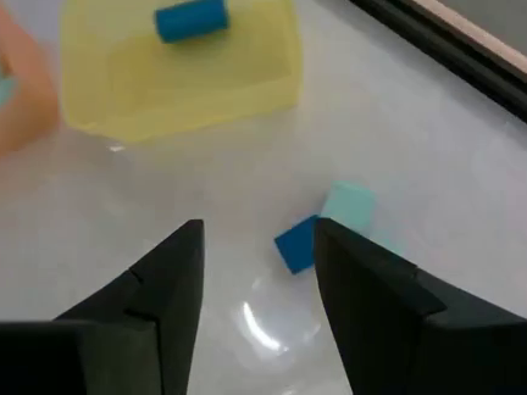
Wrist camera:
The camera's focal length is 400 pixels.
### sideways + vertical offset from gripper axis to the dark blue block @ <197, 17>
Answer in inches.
Left by 1.6 inches; up by 2.4 inches.

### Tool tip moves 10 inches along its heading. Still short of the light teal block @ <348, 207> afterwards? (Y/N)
N.

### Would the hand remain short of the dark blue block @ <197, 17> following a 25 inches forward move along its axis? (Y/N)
N.

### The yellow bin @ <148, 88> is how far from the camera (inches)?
Approx. 14.6 inches.

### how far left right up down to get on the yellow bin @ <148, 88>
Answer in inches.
Left by 3.5 inches; up by 0.0 inches.

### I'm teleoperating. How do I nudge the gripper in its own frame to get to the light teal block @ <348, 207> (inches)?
Right by 2.8 inches; down by 2.5 inches; forward by 6.1 inches.

